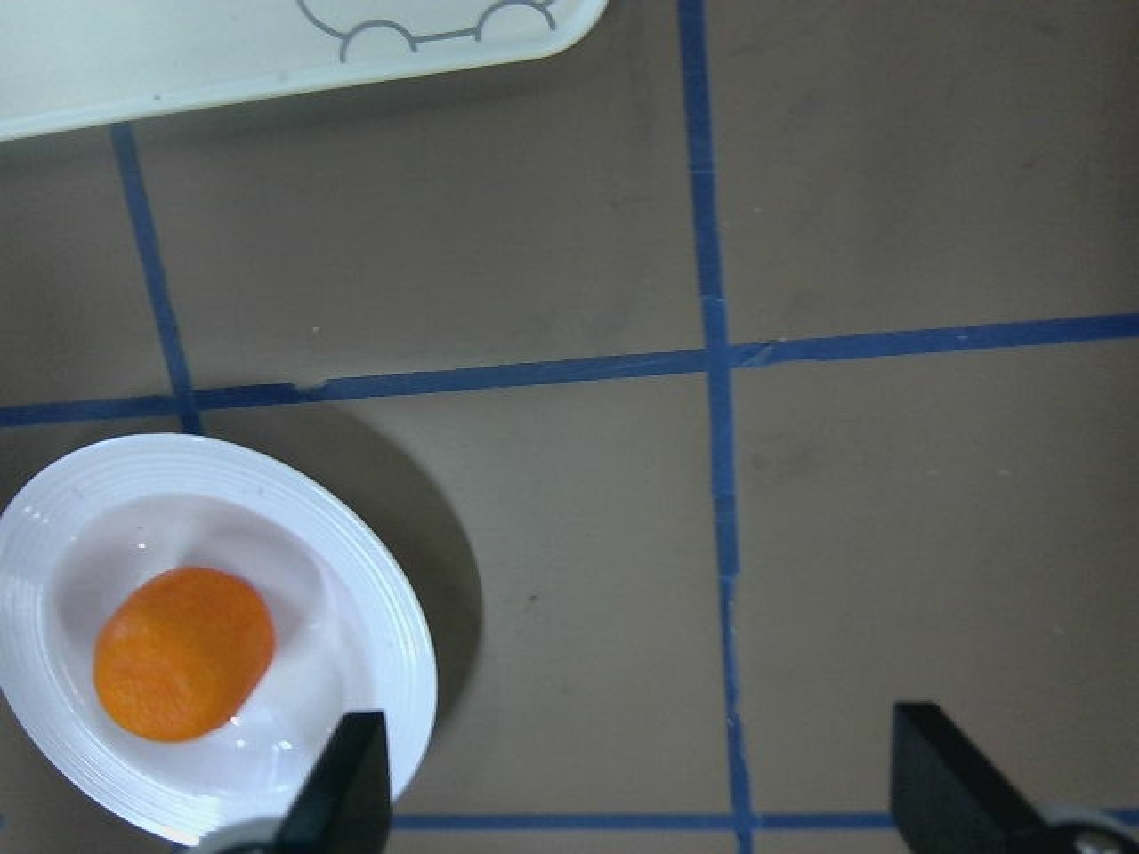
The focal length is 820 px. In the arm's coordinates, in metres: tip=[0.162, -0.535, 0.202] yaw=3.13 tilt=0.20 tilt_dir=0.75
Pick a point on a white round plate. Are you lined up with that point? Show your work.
White round plate: pixel (132, 507)
Spot straight below the gripper: (671, 453)
Gap right in the image ≈ -0.240 m
Gap up in the image ≈ -0.024 m
Image right, in the arm's axes = (cos(yaw), sin(yaw)) = (cos(3.13), sin(3.13)) = (-1.000, 0.012)
Image up, in the arm's axes = (-sin(yaw), cos(yaw)) = (-0.012, -1.000)
Move = gap right × image right + gap up × image up = -0.240 × (-1.000, 0.012) + (-0.024) × (-0.012, -1.000) = (0.240, 0.021) m
Target = tip + move = (0.162, -0.535) + (0.240, 0.021) = (0.402, -0.514) m
Distance to move = √(0.240² + 0.021²) = 0.241 m
Lined up (within 0.02 m)? 0.241 ≥ 0.02, so no
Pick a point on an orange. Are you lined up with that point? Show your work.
Orange: pixel (184, 650)
Spot straight below the gripper: (671, 453)
Gap right in the image ≈ -0.198 m
Gap up in the image ≈ -0.072 m
Image right, in the arm's axes = (cos(yaw), sin(yaw)) = (cos(3.13), sin(3.13)) = (-1.000, 0.012)
Image up, in the arm's axes = (-sin(yaw), cos(yaw)) = (-0.012, -1.000)
Move = gap right × image right + gap up × image up = -0.198 × (-1.000, 0.012) + (-0.072) × (-0.012, -1.000) = (0.199, 0.070) m
Target = tip + move = (0.162, -0.535) + (0.199, 0.070) = (0.361, -0.465) m
Distance to move = √(0.199² + 0.070²) = 0.211 m
Lined up (within 0.02 m)? 0.211 ≥ 0.02, so no
